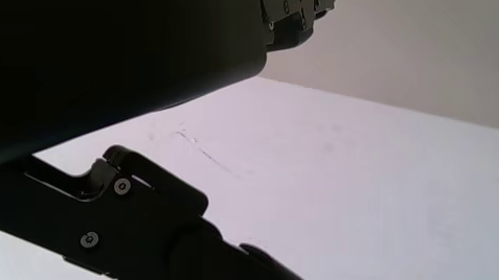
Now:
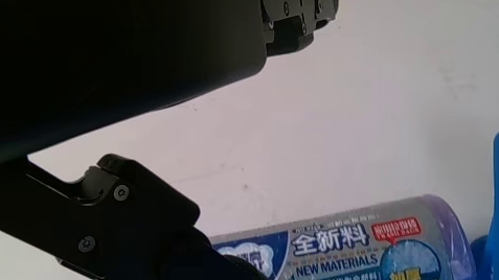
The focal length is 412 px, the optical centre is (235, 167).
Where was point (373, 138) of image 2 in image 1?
[369, 260]
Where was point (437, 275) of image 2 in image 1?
out of view
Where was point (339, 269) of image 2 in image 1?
out of view
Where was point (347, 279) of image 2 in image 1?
out of view
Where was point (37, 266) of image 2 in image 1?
[101, 279]
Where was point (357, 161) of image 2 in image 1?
[353, 274]
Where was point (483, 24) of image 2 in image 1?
[474, 191]
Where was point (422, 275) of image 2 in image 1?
out of view
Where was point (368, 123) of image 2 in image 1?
[369, 246]
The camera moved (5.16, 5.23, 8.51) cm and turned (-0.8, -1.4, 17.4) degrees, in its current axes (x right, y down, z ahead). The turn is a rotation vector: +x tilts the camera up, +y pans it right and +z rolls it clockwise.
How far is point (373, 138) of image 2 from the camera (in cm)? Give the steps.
In image 1: (369, 260)
Lens distortion: small
With the camera's turn undone = (369, 260) rotated by (0.8, 1.4, -17.4) degrees = (401, 209)
Shift in y = 209 − 138 = 71 px
Pixels from centre = 209 − 167 = 42 px
Depth = (focal length × move down − pixels from centre × move ahead) / shift = (412 × 5.23 − 42 × 8.51) / 71 = (2154.76 − 357.42) / 71 = 1797.34 / 71 = 25.3 cm
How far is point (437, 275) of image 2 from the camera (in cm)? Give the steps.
In image 1: out of view, so can't triangulate
Estimated depth ≈ 15.3 cm
